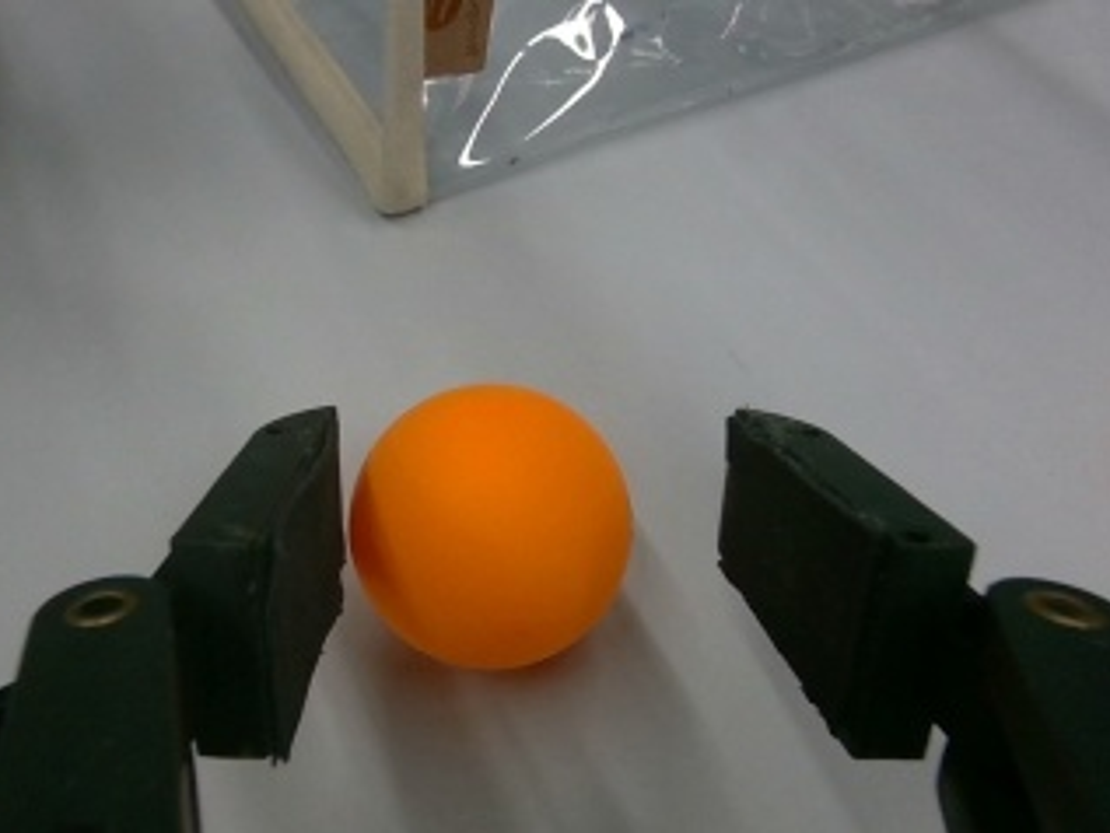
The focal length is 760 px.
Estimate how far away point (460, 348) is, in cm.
15.2
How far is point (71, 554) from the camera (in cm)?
12.7
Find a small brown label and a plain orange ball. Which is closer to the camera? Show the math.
Small brown label: pixel (463, 43), depth ≈ 15.6 cm
Plain orange ball: pixel (491, 509), depth ≈ 9.3 cm
Compare the depths: 9.3 < 15.6
Closer to the camera: plain orange ball
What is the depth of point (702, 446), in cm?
14.2
